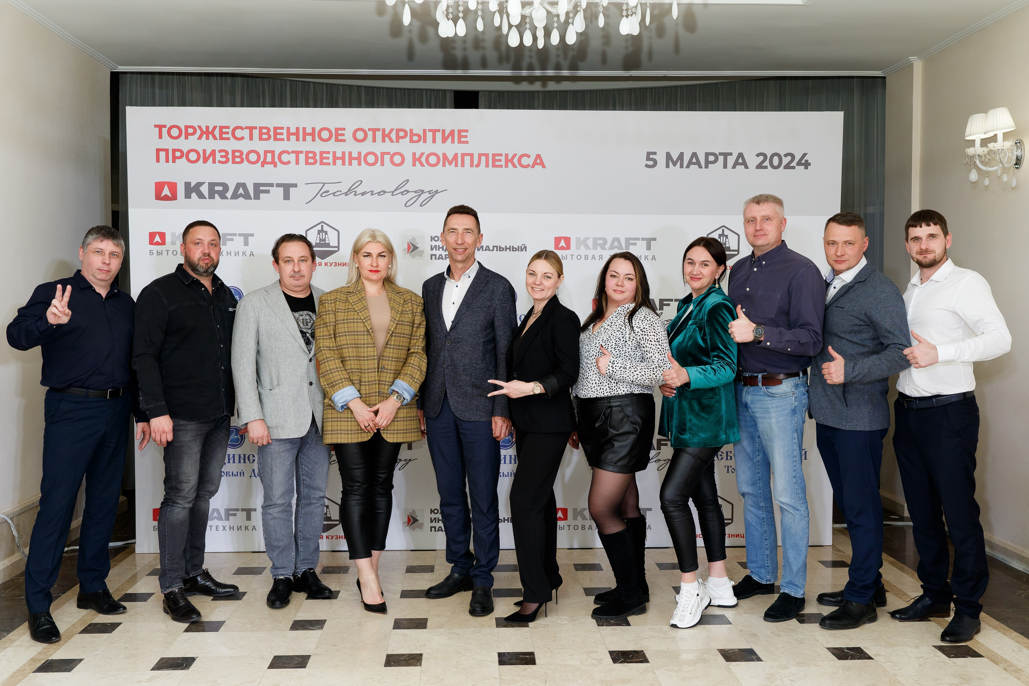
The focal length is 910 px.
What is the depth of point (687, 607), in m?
4.066
